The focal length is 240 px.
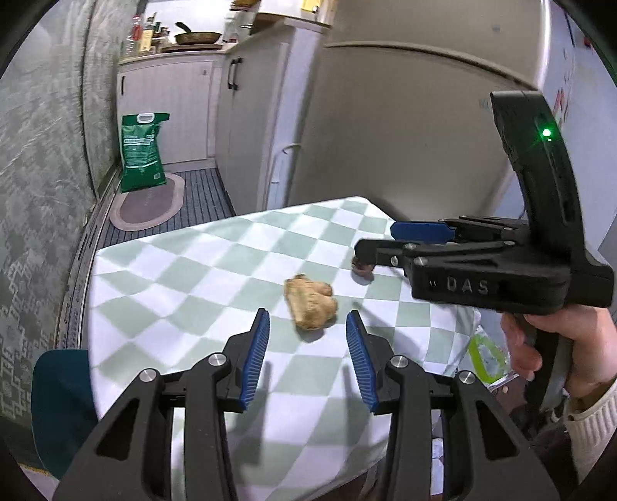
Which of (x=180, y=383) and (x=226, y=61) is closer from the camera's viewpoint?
(x=180, y=383)

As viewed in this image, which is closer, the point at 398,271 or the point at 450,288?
the point at 450,288

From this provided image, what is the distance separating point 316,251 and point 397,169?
167mm

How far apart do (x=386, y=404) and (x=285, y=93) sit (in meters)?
0.542

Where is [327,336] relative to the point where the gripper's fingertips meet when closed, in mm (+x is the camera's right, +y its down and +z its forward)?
(15, 19, 20)

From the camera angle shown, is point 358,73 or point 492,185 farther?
point 358,73

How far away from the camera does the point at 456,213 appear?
218 millimetres

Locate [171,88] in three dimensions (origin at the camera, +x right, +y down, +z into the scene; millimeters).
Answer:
(-696, -861, 842)

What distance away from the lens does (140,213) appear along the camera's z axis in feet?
2.834

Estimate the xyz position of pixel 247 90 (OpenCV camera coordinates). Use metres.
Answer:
(-0.178, -0.498, 0.574)

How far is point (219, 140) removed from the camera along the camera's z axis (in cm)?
105.0

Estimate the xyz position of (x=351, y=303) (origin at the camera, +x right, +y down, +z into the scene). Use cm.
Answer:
(3.4, 3.7, 17.7)

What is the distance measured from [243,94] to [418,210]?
2.219 ft

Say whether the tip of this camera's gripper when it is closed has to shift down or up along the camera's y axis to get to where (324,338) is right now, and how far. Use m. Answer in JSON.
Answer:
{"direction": "down", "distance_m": 0.020}

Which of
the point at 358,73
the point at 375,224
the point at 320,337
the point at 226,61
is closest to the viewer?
the point at 320,337

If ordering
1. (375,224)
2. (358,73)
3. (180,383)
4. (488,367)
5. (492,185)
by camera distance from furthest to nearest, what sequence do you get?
(488,367) > (358,73) > (375,224) > (492,185) > (180,383)

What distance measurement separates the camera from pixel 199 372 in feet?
0.222

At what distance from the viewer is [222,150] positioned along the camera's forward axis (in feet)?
3.289

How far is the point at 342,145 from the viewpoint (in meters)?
0.366

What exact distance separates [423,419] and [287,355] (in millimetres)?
99

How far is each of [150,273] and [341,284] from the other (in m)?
0.154

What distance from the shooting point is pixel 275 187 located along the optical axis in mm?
578

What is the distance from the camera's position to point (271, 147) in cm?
51.1

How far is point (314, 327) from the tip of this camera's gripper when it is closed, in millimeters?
21

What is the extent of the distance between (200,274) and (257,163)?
47.2cm

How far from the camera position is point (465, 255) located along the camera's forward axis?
0.099m

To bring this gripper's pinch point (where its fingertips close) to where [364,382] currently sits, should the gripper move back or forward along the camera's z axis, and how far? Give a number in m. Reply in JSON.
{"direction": "back", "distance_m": 0.053}
